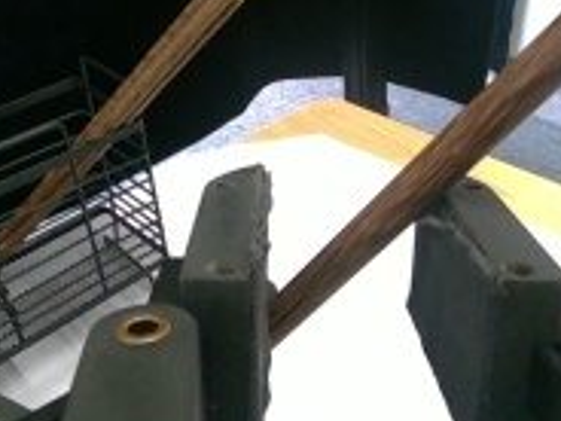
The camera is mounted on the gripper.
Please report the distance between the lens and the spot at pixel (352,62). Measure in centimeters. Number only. 161.4
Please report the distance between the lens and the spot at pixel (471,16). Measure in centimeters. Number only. 140.4
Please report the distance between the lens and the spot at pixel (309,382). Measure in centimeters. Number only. 37.3
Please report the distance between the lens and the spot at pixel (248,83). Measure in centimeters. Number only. 156.6
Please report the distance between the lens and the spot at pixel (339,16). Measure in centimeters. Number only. 157.7
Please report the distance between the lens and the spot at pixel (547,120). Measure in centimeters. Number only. 181.2
